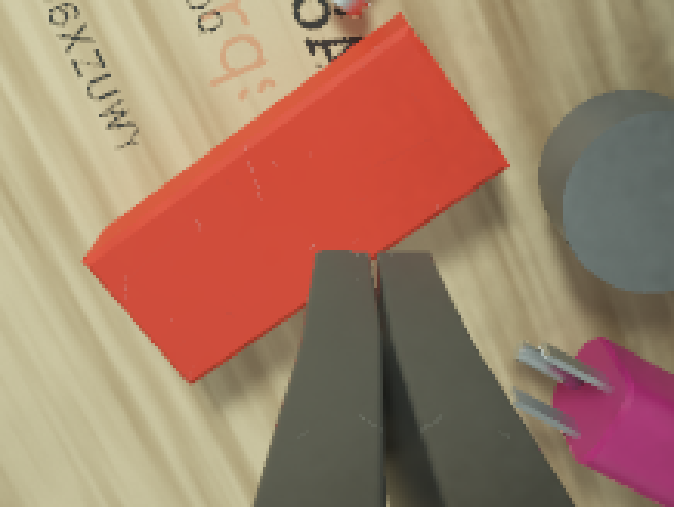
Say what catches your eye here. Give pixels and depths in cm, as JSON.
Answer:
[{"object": "cylinder", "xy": [644, 190], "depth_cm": 18.5}, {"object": "block", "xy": [295, 199], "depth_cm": 18.5}, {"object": "plug", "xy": [629, 418], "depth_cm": 19.5}]

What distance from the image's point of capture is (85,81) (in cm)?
19.8

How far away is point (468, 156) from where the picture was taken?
0.182m

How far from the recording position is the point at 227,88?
19.9 centimetres

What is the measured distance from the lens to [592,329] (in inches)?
8.73
